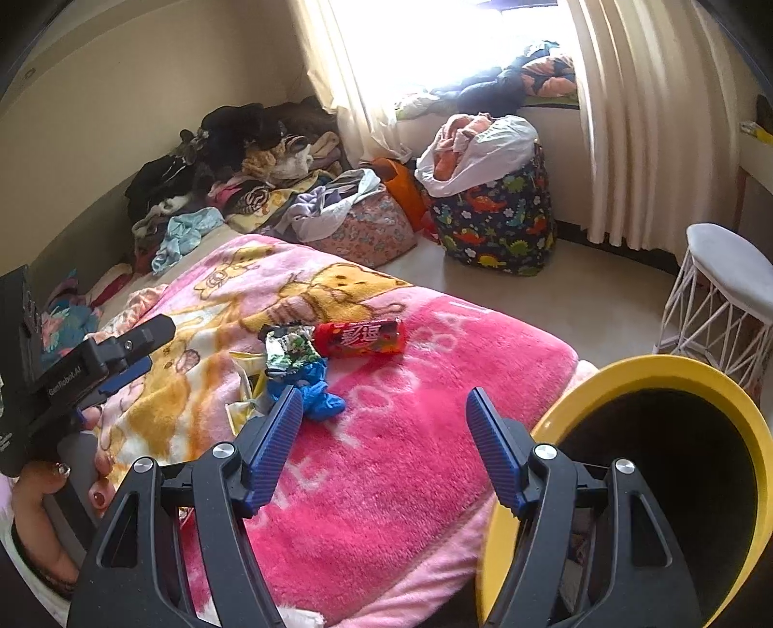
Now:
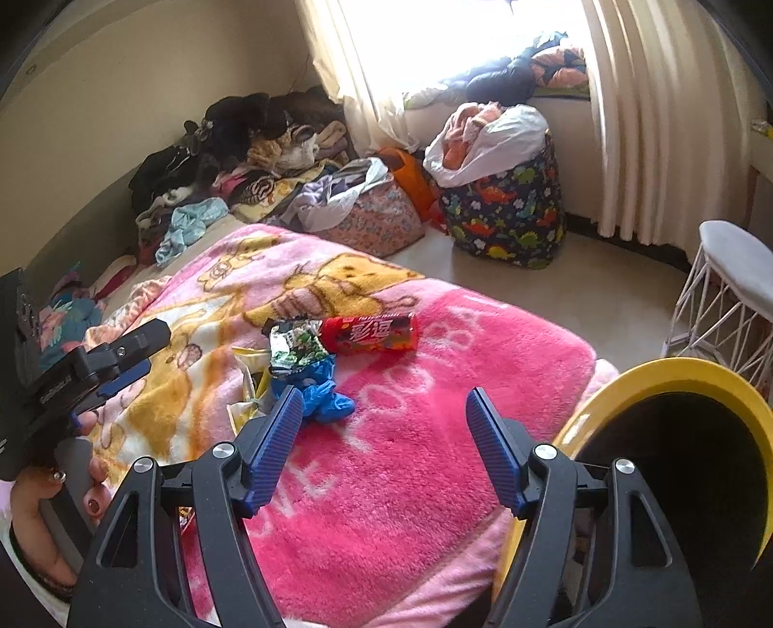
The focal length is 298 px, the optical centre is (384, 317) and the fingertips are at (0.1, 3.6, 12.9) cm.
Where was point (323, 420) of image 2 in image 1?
[316, 418]
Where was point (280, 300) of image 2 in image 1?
[275, 308]
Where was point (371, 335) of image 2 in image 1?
[361, 340]
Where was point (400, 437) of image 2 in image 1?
[388, 433]
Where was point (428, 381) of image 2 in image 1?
[414, 382]
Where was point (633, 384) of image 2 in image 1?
[611, 381]
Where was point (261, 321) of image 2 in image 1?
[256, 328]
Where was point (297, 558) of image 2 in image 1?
[292, 548]
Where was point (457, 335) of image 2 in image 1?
[442, 339]
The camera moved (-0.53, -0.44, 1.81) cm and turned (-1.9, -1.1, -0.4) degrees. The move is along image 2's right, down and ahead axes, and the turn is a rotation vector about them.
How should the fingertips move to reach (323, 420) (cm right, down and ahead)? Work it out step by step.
Same point in image 1: (316, 418)
Lens distortion: too large to triangulate
Depth ≈ 22.7 cm
Right of the camera ≈ -4.9 cm
Down from the camera ≈ 8.3 cm
Offset = (right, down, depth) - fingertips = (-4.9, 8.3, 22.7) - (0.1, 3.6, 12.9) = (-5.0, 4.7, 9.8) cm
Would the fingertips close on that exact spot? no
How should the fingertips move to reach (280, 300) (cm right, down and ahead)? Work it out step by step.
Same point in image 1: (275, 308)
Lens distortion: small
Without the rotation = (275, 308) rotated by (1.9, 1.1, 0.4) degrees = (281, 297)
Disparity in y = 297 - 300 = -3 px, too small to triangulate
Depth ≈ 34.9 cm
Right of the camera ≈ -12.7 cm
Down from the camera ≈ -2.0 cm
Offset = (right, down, depth) - fingertips = (-12.7, -2.0, 34.9) - (0.1, 3.6, 12.9) = (-12.8, -5.6, 22.0) cm
Would the fingertips close on that exact spot? no
